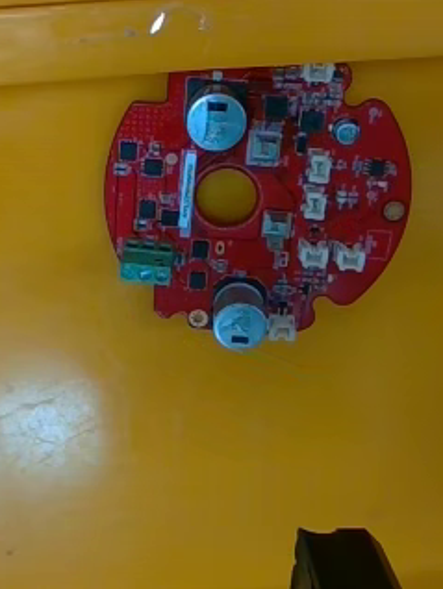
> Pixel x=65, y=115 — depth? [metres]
About 0.207 metres
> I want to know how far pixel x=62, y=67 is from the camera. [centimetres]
About 14.1 centimetres
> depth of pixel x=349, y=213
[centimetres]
About 22.8 centimetres
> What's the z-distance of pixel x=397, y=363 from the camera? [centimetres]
About 27.0 centimetres
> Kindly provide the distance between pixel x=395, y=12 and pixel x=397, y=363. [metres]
About 0.150 metres
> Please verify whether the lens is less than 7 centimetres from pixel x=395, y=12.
No
